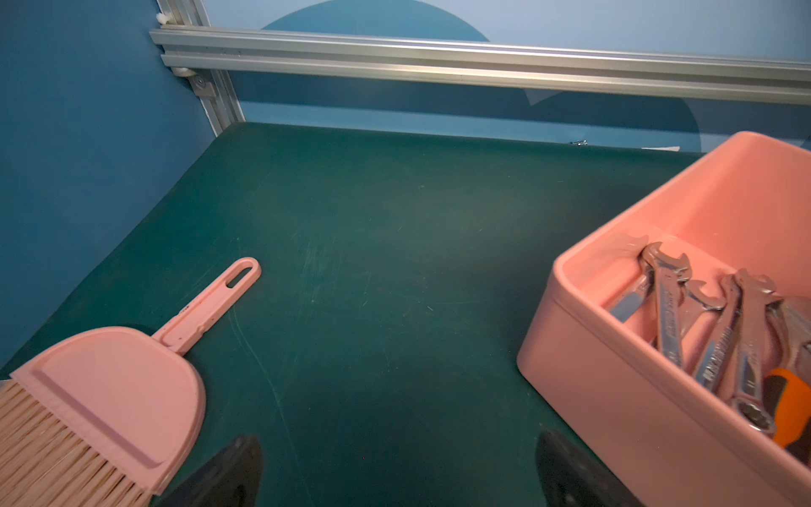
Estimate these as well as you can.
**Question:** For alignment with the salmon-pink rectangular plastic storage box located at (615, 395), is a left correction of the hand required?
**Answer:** no

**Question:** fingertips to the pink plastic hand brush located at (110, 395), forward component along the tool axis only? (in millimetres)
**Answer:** 47 mm

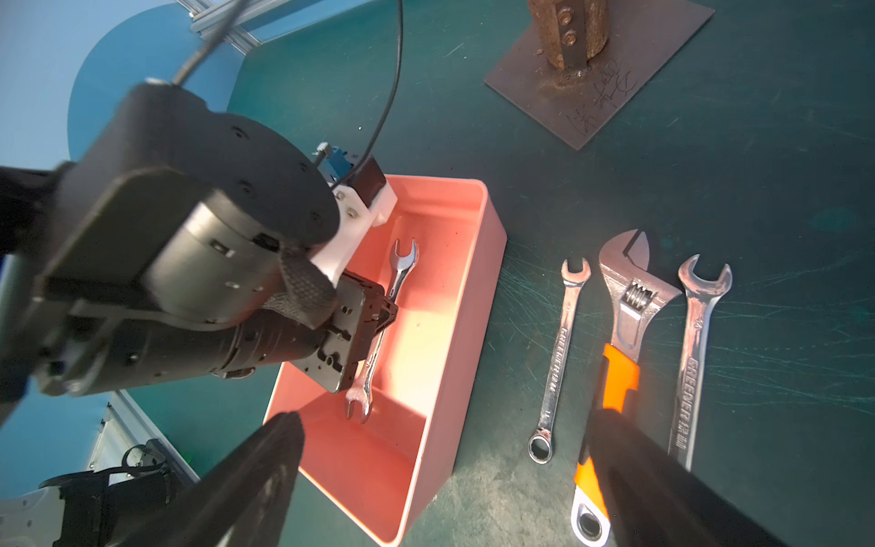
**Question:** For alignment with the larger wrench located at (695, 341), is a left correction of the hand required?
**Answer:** no

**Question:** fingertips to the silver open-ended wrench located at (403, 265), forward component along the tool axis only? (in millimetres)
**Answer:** 237 mm

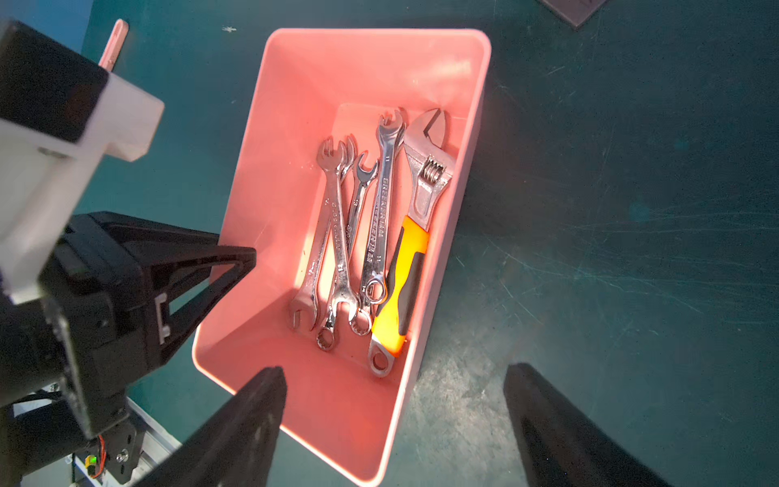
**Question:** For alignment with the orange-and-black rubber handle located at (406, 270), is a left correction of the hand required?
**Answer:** no

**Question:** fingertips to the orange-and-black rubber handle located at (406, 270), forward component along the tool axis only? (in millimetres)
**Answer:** 119 mm

